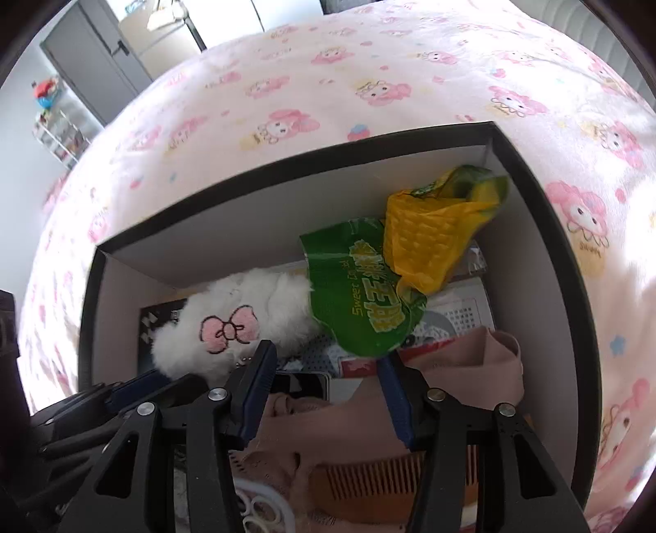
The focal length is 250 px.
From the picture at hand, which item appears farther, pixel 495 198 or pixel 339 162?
pixel 339 162

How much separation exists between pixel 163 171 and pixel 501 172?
408 millimetres

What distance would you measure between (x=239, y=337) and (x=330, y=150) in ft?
0.33

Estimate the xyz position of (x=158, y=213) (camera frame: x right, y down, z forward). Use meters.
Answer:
(-0.103, -0.041, 0.128)

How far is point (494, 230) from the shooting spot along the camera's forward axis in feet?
0.40

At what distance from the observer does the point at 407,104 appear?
0.25m

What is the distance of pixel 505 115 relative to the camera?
0.658 feet

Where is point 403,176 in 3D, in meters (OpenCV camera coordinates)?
(0.043, -0.057, 0.126)

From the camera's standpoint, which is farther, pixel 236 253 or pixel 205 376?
pixel 236 253

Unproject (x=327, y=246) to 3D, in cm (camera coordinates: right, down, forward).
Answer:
(0.2, -2.4, 17.6)

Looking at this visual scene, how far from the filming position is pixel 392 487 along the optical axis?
8.8 centimetres

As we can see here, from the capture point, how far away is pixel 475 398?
0.09 meters

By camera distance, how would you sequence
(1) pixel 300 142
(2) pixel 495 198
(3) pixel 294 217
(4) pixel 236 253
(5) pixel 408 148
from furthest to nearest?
(1) pixel 300 142
(4) pixel 236 253
(3) pixel 294 217
(5) pixel 408 148
(2) pixel 495 198

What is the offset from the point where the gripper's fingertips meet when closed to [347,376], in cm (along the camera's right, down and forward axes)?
(1.2, 1.7, 0.3)

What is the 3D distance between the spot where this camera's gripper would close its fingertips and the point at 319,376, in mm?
16

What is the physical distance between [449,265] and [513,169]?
6.0 cm

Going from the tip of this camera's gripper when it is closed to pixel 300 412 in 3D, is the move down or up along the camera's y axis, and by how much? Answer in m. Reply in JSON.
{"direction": "down", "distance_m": 0.023}

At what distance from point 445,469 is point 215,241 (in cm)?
17.3

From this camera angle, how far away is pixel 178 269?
18.8cm

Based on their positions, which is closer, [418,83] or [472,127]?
[472,127]

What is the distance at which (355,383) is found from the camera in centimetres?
12.4

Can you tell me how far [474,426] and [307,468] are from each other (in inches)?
3.29

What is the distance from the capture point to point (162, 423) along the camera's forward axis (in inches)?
2.40

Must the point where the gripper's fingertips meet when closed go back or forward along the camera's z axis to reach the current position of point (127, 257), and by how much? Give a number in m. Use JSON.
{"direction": "forward", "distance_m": 0.034}

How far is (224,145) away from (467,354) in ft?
1.13

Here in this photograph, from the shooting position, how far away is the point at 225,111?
323 mm

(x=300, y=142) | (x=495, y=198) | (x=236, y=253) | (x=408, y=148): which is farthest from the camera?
(x=300, y=142)
